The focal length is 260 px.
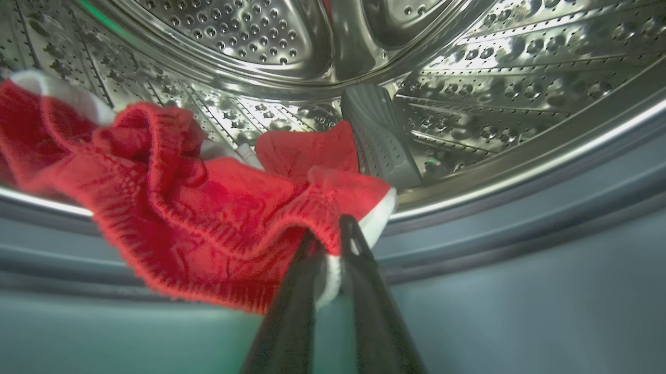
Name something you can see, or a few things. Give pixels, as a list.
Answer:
- steel drum (521, 77)

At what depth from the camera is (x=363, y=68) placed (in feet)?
1.121

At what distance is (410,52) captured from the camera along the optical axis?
0.325 metres

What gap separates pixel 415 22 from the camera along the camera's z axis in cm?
30.1

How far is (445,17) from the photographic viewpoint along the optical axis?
29.3 centimetres

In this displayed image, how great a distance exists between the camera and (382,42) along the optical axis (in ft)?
1.048

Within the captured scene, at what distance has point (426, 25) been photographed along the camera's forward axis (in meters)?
0.303

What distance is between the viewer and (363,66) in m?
0.340

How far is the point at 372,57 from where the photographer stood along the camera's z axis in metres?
0.332
